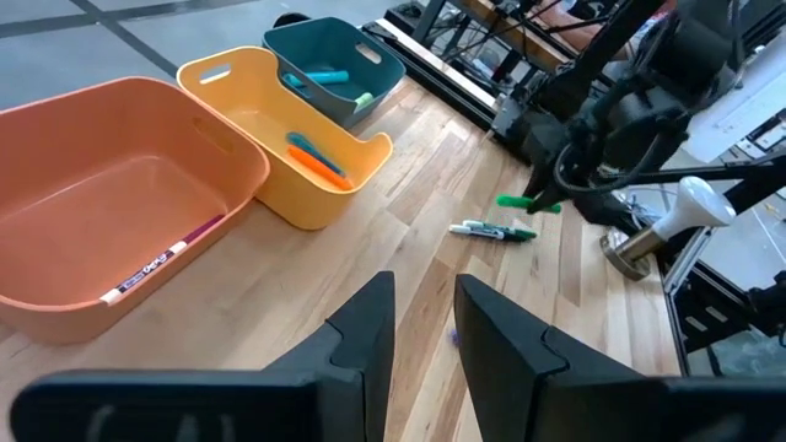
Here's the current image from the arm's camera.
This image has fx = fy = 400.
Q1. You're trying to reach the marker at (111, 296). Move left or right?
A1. left

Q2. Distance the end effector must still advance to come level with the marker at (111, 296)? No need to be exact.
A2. around 11 cm

